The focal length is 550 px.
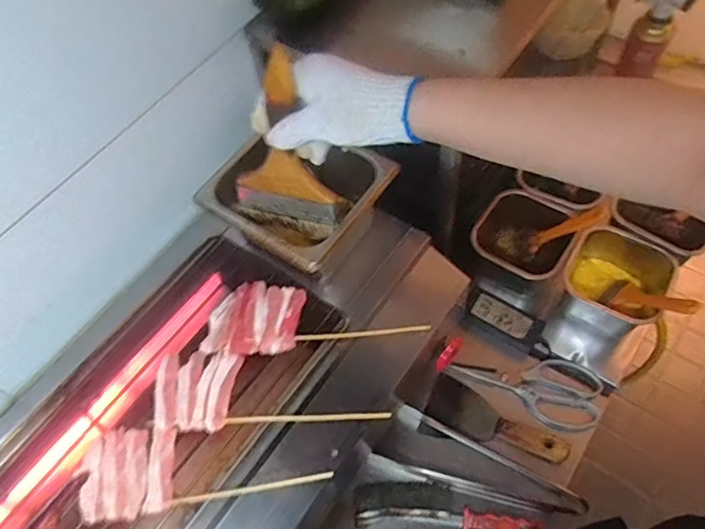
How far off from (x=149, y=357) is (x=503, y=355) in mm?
485

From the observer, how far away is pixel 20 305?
69.3cm

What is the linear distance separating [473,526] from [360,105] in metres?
0.532

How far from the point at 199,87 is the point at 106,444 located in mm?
469

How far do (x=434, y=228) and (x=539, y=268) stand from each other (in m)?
0.193

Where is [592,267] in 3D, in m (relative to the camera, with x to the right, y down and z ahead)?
(0.357, 0.004, 0.822)

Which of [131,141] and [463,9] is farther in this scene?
[131,141]

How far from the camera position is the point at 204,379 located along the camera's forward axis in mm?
585

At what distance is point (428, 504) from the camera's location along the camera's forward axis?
705mm

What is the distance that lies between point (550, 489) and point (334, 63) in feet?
1.891

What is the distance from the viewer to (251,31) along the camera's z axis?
0.676 meters

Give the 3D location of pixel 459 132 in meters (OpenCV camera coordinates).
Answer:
(0.089, -0.110, 0.458)

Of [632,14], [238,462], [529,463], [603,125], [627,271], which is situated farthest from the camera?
[632,14]

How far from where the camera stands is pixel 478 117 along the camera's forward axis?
446 millimetres

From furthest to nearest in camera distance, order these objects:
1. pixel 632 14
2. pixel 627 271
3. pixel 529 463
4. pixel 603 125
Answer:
pixel 632 14, pixel 627 271, pixel 529 463, pixel 603 125

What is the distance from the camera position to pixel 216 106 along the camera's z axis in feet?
2.529

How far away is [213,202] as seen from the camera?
1.936 ft

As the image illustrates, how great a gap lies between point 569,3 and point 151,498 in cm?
80.8

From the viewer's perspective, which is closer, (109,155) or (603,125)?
(603,125)

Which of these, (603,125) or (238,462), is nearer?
(603,125)

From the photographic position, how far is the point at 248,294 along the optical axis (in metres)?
0.630

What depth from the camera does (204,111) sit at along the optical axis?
76.8 centimetres

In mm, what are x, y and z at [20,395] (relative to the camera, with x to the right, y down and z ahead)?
(-404, 160, 673)
